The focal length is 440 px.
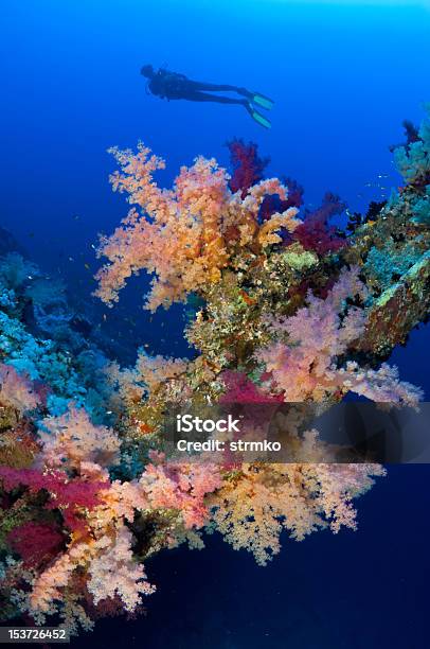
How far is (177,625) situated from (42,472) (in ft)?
14.6

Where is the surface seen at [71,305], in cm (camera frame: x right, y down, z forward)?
(-332, -43, 1011)

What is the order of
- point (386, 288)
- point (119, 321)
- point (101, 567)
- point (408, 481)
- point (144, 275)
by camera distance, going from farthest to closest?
point (144, 275)
point (119, 321)
point (408, 481)
point (386, 288)
point (101, 567)

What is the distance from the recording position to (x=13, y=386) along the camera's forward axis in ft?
11.7

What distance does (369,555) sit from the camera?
26.7 ft

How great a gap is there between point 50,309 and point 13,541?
4.97m

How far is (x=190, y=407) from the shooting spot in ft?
13.5

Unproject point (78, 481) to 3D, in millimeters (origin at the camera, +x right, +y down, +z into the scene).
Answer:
(-1009, 1166, 3240)

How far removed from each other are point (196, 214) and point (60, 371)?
7.25ft

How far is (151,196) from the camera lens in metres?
4.42

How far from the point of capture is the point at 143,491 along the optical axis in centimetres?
330

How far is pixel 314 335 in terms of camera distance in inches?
140

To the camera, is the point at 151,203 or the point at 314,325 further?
the point at 151,203

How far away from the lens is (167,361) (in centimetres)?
444

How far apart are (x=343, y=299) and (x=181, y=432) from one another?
1.95 meters

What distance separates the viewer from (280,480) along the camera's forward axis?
3574 millimetres

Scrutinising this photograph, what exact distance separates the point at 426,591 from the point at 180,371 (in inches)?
274

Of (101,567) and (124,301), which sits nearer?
(101,567)

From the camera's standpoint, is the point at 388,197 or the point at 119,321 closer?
the point at 388,197

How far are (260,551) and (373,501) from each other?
6.43 meters

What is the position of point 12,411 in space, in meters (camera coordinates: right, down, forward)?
(-1.69, 0.73, 3.64)

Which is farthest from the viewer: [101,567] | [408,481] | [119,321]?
[119,321]

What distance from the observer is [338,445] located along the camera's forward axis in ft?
12.0
